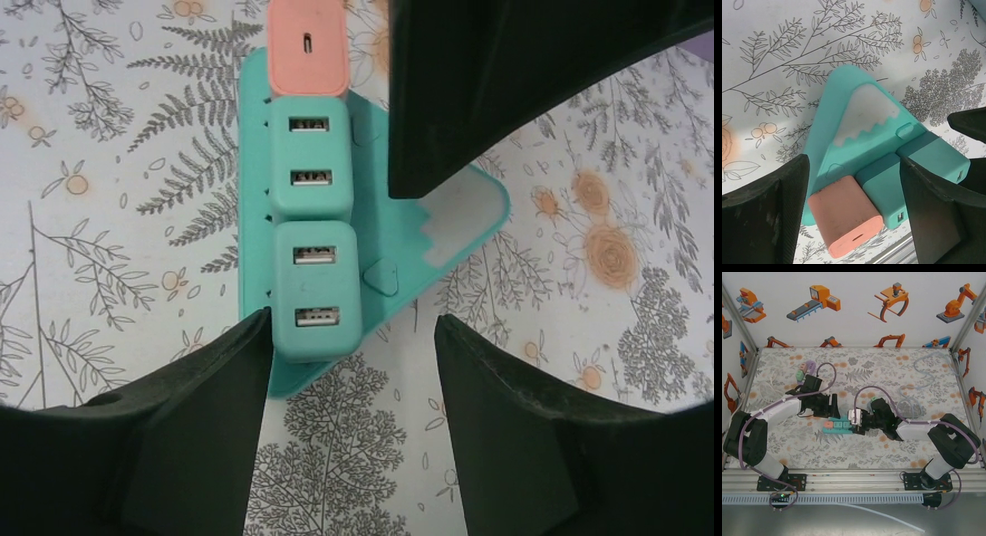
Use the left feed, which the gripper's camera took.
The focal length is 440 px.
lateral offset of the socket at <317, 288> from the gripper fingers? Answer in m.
Left 0.01 m

